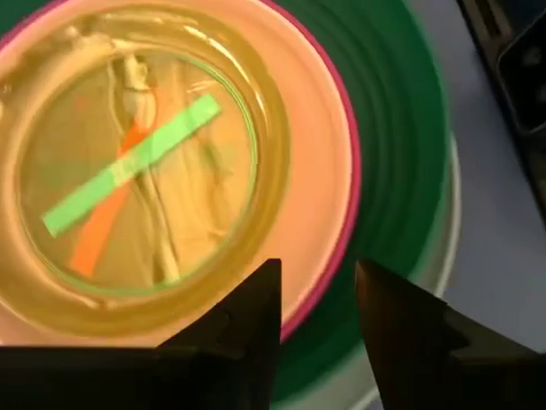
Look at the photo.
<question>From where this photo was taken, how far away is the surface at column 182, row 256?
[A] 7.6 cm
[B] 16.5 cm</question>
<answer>B</answer>
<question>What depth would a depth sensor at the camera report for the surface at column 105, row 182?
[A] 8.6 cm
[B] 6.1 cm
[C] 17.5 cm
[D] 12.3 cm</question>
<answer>C</answer>
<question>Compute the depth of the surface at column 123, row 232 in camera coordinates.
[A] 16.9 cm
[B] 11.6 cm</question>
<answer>A</answer>
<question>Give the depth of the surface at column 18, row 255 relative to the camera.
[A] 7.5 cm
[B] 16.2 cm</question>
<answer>B</answer>
